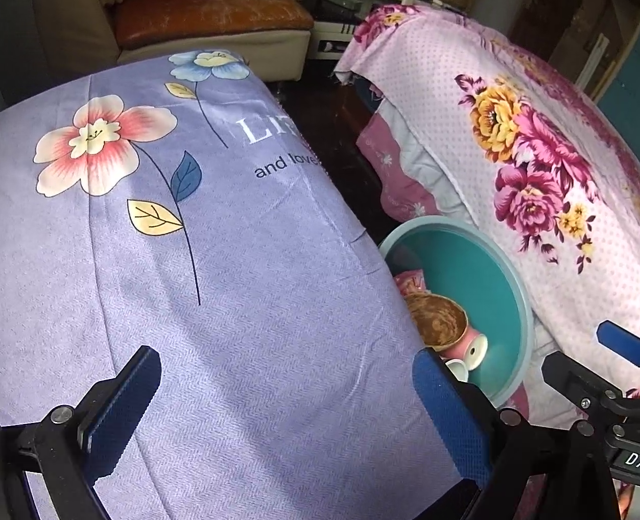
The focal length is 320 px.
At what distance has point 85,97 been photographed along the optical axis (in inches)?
10.68

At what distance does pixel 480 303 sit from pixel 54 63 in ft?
3.69

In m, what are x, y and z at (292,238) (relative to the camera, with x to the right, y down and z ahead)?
(-0.021, -0.017, 0.240)

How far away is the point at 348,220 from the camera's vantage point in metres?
0.26

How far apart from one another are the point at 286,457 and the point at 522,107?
1.837ft

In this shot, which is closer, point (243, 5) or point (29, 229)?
point (29, 229)

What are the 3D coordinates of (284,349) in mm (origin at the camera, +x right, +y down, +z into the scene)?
(-22, 58, 196)

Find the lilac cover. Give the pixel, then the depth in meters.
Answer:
(140, 264), 0.197 meters

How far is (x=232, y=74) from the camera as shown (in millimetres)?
335

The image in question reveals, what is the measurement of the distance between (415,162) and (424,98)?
13.4cm

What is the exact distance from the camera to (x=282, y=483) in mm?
152

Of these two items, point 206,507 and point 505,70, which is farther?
point 505,70

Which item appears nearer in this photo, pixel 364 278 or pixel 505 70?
pixel 364 278

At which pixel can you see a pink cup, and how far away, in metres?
(472, 349), 0.379 metres

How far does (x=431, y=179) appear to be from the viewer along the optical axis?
1.947 ft

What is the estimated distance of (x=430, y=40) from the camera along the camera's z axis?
47.2 cm

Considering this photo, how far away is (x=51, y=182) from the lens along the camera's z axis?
209 millimetres

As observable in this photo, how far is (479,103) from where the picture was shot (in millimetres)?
429

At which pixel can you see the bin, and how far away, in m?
[487, 289], 0.397 m

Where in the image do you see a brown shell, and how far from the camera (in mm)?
(436, 323), 413 mm

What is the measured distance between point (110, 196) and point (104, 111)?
143mm
